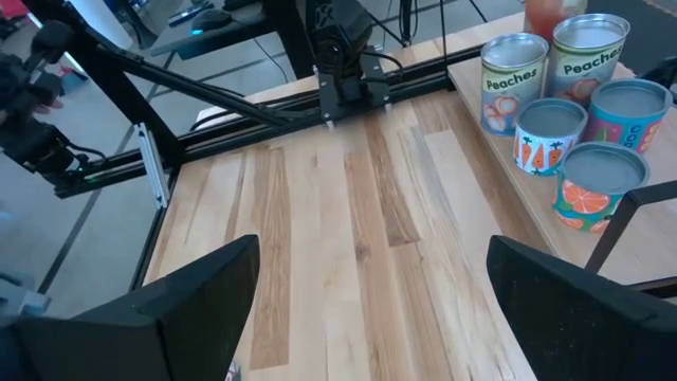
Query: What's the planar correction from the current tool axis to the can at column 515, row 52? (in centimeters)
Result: 18.0 centimeters right, then 6.9 centimeters up
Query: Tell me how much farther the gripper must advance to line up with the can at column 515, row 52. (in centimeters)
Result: 31.3 centimeters
